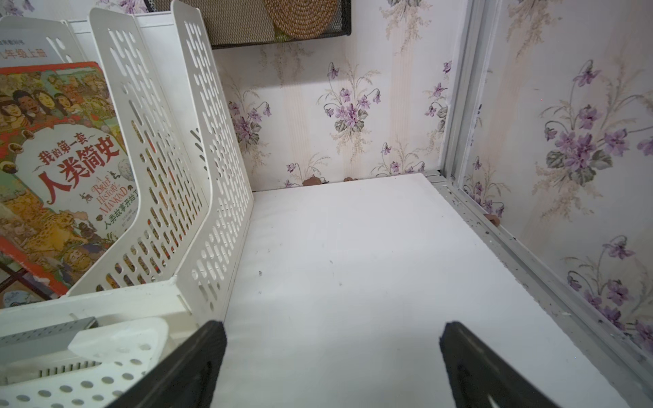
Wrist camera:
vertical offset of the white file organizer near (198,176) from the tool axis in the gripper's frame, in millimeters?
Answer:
The up/down offset of the white file organizer near (198,176) from the tool axis, in gripper coordinates, is 50 mm down.
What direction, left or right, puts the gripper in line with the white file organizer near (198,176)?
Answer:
Easy: left.
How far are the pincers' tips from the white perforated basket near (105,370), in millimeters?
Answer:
Looks like 186 mm.
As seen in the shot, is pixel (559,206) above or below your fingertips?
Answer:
Pixel (559,206) appears above the fingertips in the shot.
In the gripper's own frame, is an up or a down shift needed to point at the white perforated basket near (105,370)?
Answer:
In gripper coordinates, the vertical direction toward the white perforated basket near (105,370) is down.
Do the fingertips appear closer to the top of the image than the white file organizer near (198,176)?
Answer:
No.
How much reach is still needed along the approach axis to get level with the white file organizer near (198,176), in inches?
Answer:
The white file organizer near (198,176) is 12.0 in ahead.
